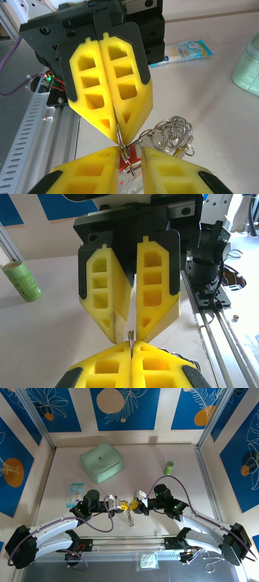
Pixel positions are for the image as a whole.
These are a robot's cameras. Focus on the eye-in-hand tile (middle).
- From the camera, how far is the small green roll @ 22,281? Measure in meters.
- Roughly 0.410 meters from the viewpoint.
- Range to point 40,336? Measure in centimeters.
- Close to 35.1 centimeters.
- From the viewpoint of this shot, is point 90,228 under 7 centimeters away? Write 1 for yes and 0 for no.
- 0
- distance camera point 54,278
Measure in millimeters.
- Close to 530 millimeters.
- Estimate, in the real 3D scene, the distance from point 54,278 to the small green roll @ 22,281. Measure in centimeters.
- approx 12.4 centimeters
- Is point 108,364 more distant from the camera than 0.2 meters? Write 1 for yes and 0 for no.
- 0
